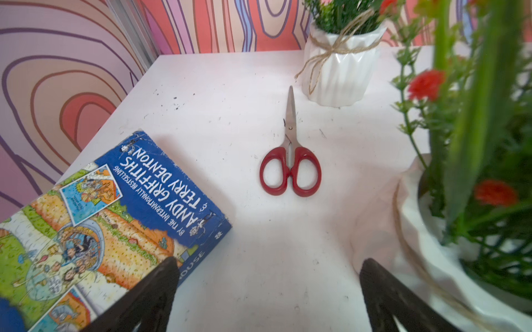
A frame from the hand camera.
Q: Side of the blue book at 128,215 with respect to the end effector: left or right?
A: left
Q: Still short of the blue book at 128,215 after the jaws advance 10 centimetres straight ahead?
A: no
